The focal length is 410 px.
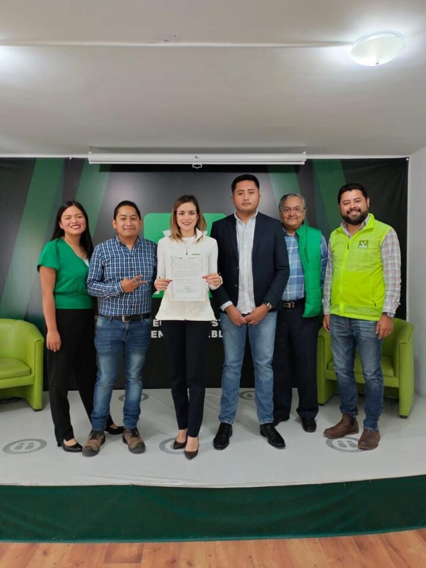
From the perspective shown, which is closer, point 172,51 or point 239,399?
point 172,51

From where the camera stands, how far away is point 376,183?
413 cm

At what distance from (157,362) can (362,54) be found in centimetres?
309

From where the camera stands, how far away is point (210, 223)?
406 centimetres

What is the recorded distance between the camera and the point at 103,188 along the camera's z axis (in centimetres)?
405

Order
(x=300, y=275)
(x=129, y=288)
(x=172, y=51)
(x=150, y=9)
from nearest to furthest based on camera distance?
(x=150, y=9) → (x=172, y=51) → (x=129, y=288) → (x=300, y=275)

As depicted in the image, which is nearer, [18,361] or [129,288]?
[129,288]

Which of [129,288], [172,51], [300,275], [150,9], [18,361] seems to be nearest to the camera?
[150,9]

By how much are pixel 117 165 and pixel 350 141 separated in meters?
2.18

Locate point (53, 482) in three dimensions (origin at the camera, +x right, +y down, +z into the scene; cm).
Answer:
(-85, 106, 222)

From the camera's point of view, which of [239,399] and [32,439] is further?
[239,399]

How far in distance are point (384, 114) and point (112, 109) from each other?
191 cm

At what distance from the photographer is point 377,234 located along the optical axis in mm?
2678

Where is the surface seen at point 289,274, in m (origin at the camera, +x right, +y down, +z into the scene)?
(0.52, -0.07, 2.85)

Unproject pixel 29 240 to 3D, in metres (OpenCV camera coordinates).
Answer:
(-1.80, -0.43, 4.06)

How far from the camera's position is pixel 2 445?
2.77 meters

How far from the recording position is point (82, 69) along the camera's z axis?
7.25 ft

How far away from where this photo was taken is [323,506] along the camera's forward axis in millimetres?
2209

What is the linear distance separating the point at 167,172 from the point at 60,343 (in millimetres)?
2178

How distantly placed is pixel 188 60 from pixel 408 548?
2690mm

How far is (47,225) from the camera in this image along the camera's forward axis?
4.06 meters

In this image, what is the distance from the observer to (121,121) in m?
3.05

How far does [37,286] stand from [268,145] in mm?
2576
